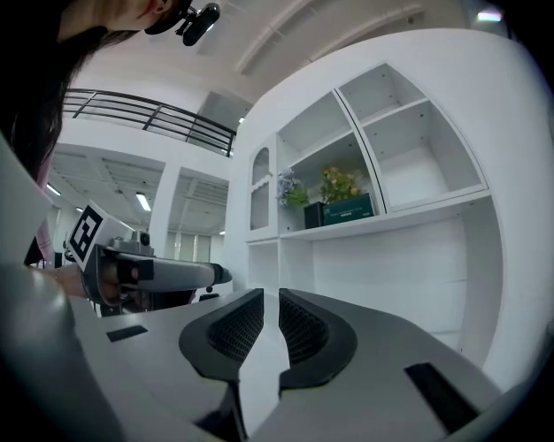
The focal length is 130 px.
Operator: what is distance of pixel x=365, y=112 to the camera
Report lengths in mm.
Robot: 526 millimetres
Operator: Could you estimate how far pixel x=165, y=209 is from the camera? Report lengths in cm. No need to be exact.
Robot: 136 centimetres
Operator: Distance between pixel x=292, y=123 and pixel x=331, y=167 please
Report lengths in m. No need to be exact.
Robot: 0.37 metres
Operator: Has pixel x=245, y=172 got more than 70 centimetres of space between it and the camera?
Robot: yes
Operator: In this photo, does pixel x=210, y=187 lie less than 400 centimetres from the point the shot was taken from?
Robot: yes
